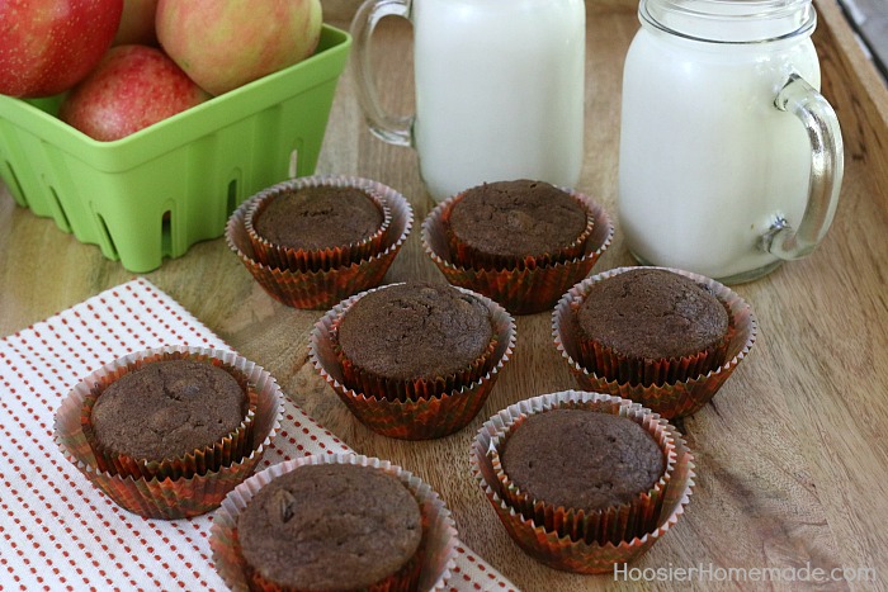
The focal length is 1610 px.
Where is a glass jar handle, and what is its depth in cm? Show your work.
Pixel: (820, 171)
Opposite edges: (803, 256), (816, 90)
Span in the image = sqrt((816 - 803)^2 + (256 - 90)^2) = 167 px
Physical span ≈ 6.6 cm
Distance from the camera = focal length * physical span / span in the image = 1610 * 6.6 / 167 = 63.6 cm
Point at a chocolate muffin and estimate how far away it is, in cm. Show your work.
Pixel: (582, 459)
Opposite edges: (502, 454), (665, 464)
Span in the image = sqrt((665 - 502)^2 + (464 - 454)^2) = 163 px
Physical span ≈ 5.7 cm
Distance from the camera = focal length * physical span / span in the image = 1610 * 5.7 / 163 = 56.3 cm
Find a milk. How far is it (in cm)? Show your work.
Pixel: (709, 150)
Opposite edges: (697, 271), (717, 23)
Span in the image = sqrt((717 - 697)^2 + (271 - 23)^2) = 249 px
Physical span ≈ 10.3 cm
Distance from the camera = focal length * physical span / span in the image = 1610 * 10.3 / 249 = 66.6 cm
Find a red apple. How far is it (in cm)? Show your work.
Pixel: (130, 93)
Opposite edges: (58, 114), (187, 76)
Span in the image = sqrt((187 - 58)^2 + (114 - 76)^2) = 134 px
Physical span ≈ 5.8 cm
Distance from the camera = focal length * physical span / span in the image = 1610 * 5.8 / 134 = 69.7 cm
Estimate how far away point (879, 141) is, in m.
0.73
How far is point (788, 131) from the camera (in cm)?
65.3
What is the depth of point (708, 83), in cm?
64.0
